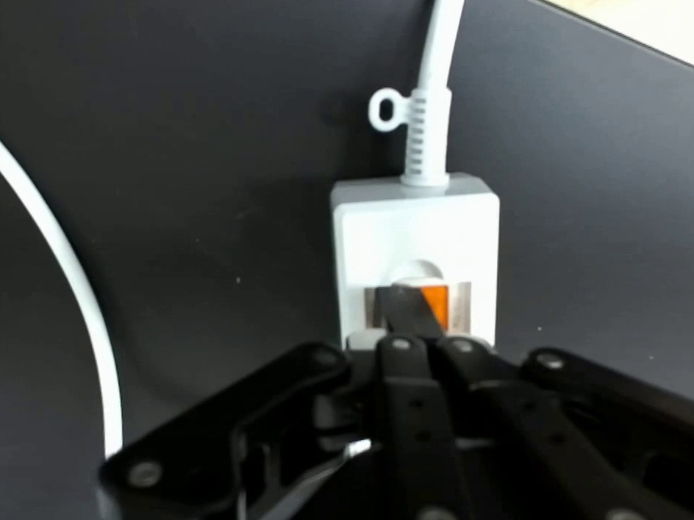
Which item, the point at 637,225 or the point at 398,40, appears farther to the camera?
the point at 637,225

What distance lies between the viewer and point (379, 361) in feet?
0.401

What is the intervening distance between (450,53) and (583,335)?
12.5cm

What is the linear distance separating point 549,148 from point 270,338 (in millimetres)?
128

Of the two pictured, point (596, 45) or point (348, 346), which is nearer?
point (348, 346)

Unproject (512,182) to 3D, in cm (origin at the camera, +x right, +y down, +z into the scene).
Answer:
(6.0, -2.8, 20.2)

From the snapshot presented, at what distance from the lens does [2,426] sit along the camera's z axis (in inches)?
8.98

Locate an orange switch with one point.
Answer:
(438, 303)

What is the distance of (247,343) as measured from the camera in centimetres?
22.0

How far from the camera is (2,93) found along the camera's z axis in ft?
0.600

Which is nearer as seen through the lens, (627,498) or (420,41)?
(627,498)

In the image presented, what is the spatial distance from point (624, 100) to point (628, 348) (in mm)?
98

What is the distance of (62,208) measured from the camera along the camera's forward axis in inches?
7.77

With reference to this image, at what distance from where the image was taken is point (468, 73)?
0.620 ft

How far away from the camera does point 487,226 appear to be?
16.8 centimetres

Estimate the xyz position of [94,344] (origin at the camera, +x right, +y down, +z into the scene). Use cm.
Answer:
(-10.2, 3.4, 21.0)

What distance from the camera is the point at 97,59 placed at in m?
0.181

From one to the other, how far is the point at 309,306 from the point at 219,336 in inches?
1.56
